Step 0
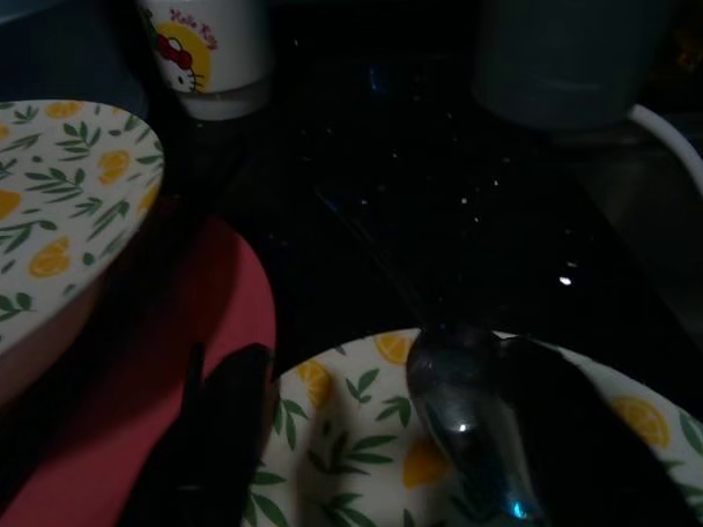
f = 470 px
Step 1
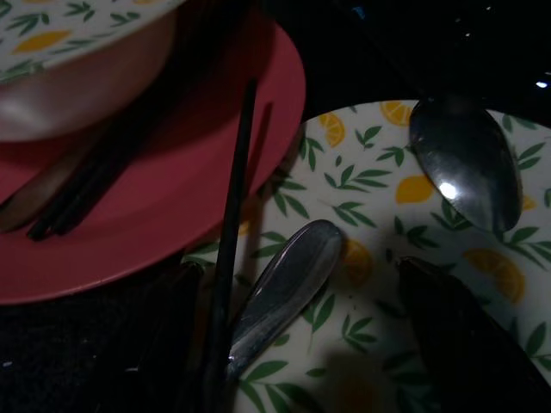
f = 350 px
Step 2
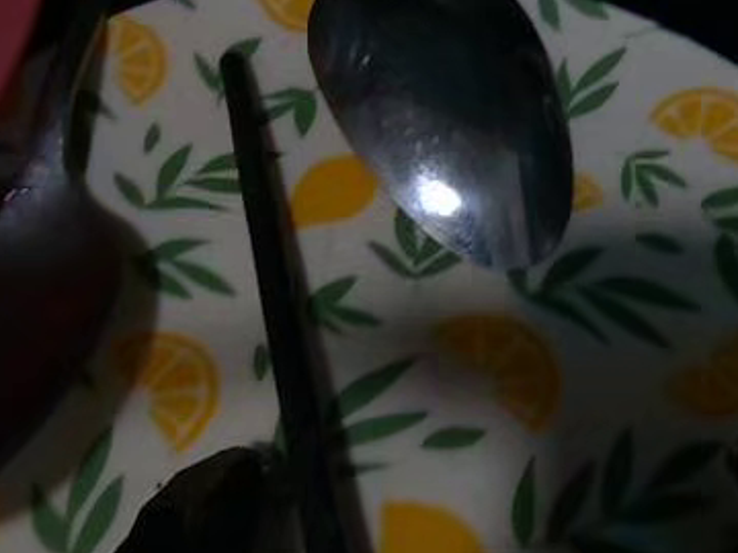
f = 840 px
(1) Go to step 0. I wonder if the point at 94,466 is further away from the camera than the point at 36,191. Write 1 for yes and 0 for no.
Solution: 0
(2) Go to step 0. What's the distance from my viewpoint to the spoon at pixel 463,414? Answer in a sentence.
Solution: As far as I can tell, the spoon at pixel 463,414 is 13.9 centimetres from the camera.
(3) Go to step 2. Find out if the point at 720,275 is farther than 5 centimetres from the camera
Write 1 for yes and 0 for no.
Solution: 1
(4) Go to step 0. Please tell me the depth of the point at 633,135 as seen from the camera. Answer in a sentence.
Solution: Relative to the camera, the point at 633,135 sits at a depth of 33.1 centimetres.
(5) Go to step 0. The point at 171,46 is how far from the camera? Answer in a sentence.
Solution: The camera is separated from the point at 171,46 by 30.9 centimetres.
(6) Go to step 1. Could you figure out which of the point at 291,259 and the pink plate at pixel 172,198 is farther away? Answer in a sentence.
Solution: Of the point at 291,259 and the pink plate at pixel 172,198, the one with the larger depth is the pink plate at pixel 172,198.
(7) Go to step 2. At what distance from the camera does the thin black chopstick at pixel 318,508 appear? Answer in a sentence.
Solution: The range from the camera to the thin black chopstick at pixel 318,508 is 10.2 centimetres.
